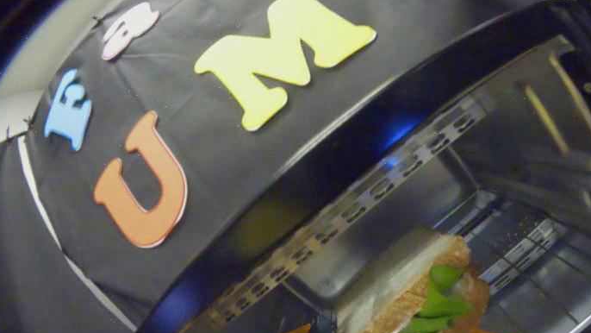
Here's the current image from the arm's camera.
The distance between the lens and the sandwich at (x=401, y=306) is 3.4 inches.
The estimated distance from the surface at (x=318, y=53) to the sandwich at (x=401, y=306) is 22.8 inches.
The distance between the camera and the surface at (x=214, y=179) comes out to 23.2 inches.
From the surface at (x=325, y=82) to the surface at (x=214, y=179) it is 12.6 inches.
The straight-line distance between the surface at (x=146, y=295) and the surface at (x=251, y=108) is 20.6 inches.
